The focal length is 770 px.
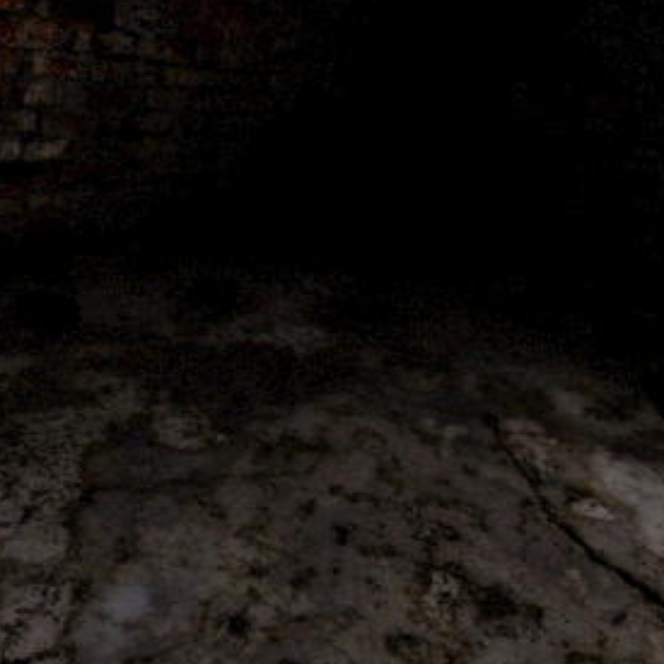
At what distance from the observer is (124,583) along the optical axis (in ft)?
4.85

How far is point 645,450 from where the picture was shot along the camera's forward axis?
7.45 ft

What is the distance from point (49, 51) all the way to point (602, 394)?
2254mm

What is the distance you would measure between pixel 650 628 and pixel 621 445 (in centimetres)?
81

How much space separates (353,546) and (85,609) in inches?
20.8

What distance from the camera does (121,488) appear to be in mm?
1737

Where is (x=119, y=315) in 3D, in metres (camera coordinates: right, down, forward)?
(-0.65, -0.06, 2.57)

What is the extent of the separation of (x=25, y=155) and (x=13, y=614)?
191 centimetres

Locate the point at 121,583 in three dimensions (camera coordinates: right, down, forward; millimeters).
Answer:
(-364, 448, 1479)

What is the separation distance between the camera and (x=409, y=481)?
192cm

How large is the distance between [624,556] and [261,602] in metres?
0.86

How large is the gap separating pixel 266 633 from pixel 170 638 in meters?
0.16

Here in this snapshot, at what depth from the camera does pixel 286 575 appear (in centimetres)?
155

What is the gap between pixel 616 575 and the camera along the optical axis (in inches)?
66.5

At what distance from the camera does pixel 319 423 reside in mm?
2122

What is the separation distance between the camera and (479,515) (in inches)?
72.0

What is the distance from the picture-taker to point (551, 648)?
4.79 feet

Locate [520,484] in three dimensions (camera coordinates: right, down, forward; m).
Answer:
(0.50, 0.39, 1.99)
